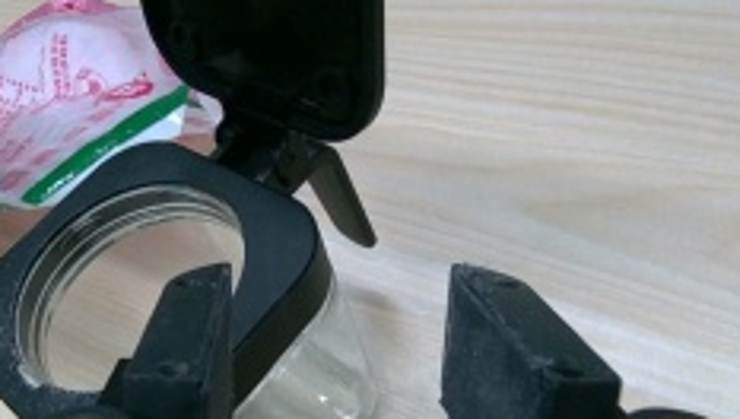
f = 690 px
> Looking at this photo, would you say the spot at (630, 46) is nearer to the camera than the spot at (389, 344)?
No.
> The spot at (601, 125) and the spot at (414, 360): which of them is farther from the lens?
The spot at (601, 125).
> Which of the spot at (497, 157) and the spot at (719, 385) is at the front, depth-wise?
The spot at (719, 385).
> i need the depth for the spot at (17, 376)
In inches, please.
Approximately 5.4 inches.
